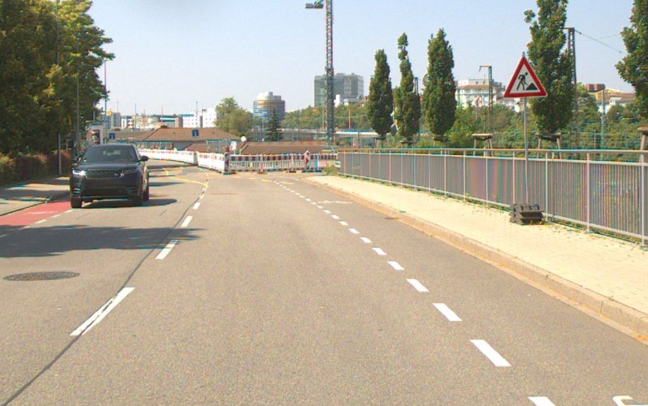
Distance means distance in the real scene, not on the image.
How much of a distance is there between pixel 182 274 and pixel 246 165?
1941 inches

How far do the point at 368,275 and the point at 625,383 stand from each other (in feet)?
19.6

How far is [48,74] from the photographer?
183 ft

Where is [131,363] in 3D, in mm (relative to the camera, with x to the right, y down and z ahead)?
(-1367, 1087, 7566)

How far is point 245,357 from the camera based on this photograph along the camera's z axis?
772cm

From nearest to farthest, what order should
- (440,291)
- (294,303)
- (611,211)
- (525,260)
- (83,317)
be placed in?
(83,317)
(294,303)
(440,291)
(525,260)
(611,211)

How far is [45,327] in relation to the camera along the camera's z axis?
9154mm

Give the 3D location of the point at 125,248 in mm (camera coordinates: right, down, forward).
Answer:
(-3045, 661, 16241)

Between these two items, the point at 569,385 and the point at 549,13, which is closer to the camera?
the point at 569,385

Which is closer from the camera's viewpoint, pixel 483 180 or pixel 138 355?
pixel 138 355

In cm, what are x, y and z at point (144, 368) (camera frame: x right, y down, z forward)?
(-125, 109, 741)

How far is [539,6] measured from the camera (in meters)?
25.4

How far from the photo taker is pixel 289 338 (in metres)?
8.43

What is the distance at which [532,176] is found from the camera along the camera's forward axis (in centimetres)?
2082

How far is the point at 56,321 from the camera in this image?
9.44m

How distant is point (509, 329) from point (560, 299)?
1.97 m

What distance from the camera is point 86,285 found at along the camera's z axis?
1189cm

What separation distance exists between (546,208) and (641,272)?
25.8ft

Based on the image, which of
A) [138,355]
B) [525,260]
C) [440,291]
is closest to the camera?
[138,355]

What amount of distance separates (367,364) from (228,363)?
99cm

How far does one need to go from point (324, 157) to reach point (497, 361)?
57919 millimetres

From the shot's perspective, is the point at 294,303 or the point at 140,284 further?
the point at 140,284

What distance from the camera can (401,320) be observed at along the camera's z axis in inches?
369
